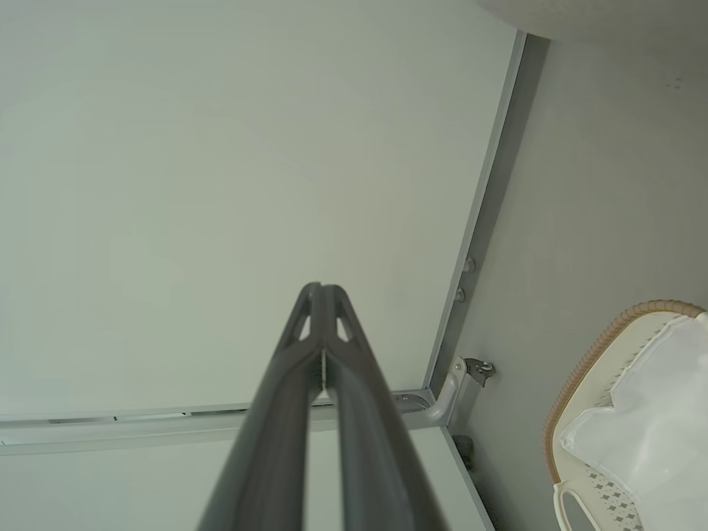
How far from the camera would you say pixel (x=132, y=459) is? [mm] 749
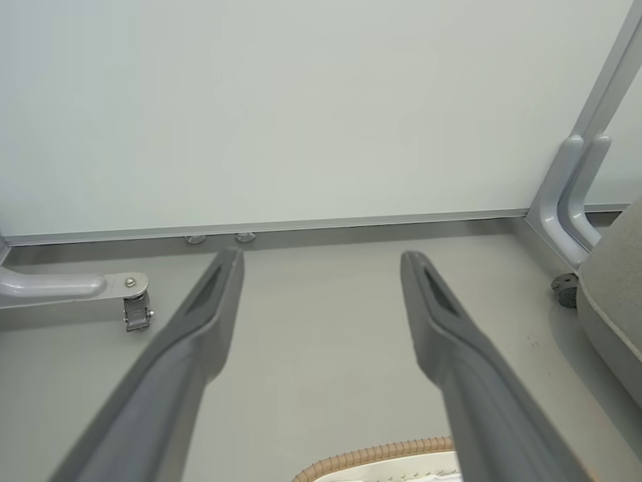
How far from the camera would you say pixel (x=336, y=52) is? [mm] 515
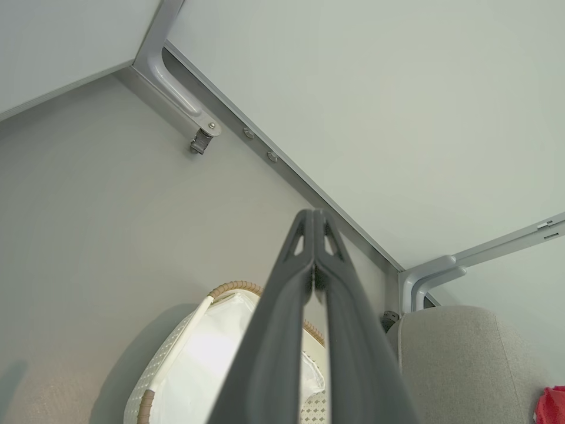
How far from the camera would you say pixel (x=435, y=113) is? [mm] 578
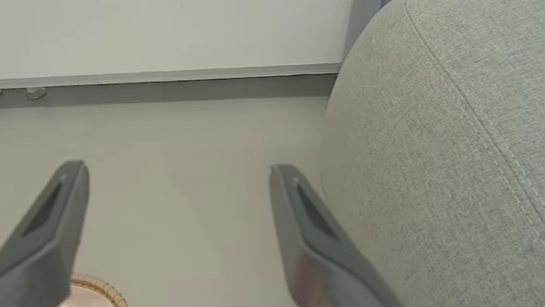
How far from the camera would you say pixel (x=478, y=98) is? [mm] 316
